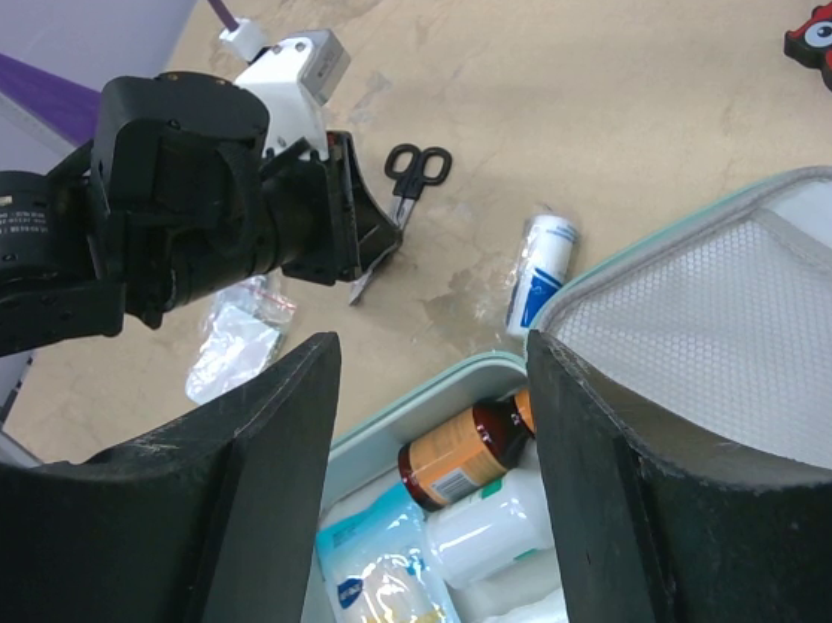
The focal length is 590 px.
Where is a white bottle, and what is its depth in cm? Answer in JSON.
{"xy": [498, 526], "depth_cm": 32.0}
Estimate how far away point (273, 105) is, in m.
0.345
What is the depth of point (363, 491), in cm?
40.0
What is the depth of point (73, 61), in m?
0.695
